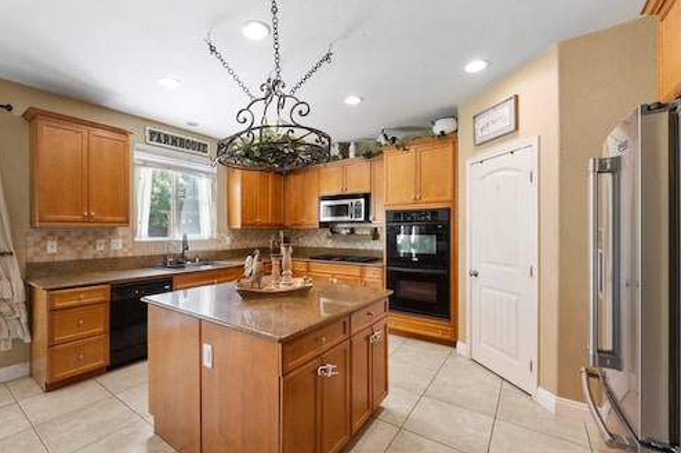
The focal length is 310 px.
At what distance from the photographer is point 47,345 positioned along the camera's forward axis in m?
2.28

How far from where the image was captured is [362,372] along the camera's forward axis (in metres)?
2.04

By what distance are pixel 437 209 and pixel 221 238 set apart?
9.92 ft

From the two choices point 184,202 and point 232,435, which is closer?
point 232,435

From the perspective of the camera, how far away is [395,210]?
4033mm

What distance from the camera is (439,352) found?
3.55 metres

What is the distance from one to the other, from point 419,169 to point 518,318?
6.21 feet

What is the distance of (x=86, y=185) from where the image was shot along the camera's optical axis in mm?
2785

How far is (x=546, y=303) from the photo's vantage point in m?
2.58

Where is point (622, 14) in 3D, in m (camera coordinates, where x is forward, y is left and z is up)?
(2.20, -1.72, 1.32)

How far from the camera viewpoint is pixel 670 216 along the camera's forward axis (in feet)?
3.44

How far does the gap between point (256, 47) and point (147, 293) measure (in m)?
2.49

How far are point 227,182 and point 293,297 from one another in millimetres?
3115

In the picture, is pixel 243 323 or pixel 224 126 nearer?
pixel 243 323

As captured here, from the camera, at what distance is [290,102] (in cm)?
337

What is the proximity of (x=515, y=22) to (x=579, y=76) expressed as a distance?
0.62 metres

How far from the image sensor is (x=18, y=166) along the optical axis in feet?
8.32

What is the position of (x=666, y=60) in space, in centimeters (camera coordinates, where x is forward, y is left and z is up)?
(156, -140, 73)

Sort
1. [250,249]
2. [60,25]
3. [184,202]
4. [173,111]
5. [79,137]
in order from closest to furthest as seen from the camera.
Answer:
1. [60,25]
2. [79,137]
3. [173,111]
4. [184,202]
5. [250,249]

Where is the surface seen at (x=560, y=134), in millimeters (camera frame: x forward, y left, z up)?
(2469, -1545, 659)

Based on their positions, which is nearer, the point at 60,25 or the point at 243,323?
the point at 243,323

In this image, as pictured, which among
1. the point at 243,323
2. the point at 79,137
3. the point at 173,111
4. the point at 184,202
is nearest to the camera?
the point at 243,323

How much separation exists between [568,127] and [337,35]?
1766 mm
